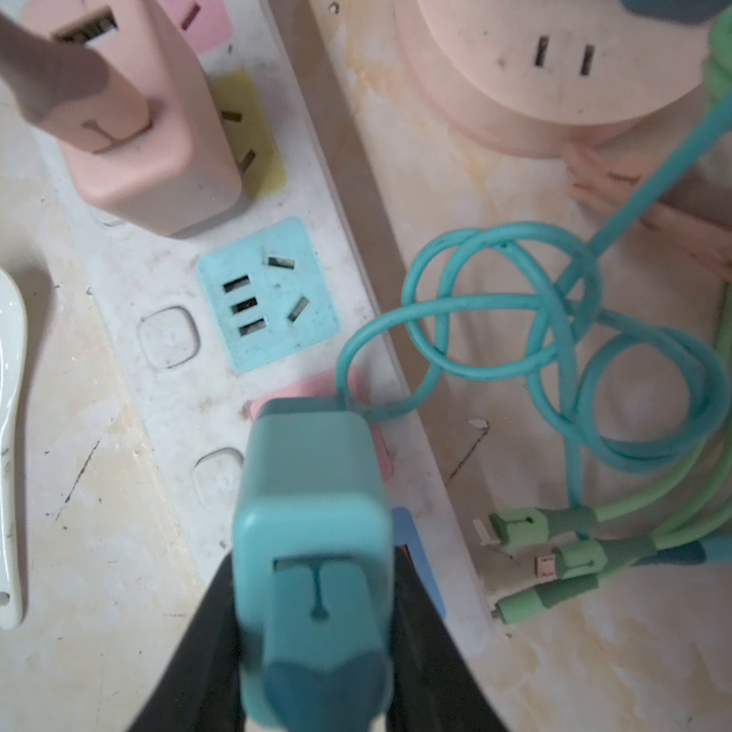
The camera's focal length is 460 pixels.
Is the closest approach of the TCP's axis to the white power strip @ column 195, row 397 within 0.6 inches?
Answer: No.
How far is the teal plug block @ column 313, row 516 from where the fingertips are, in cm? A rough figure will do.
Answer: 3 centimeters.
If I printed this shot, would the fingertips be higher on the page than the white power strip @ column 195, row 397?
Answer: No.
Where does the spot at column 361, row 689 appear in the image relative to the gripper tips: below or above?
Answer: Below.
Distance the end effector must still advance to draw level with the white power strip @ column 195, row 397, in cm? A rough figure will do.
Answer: 5 centimeters.
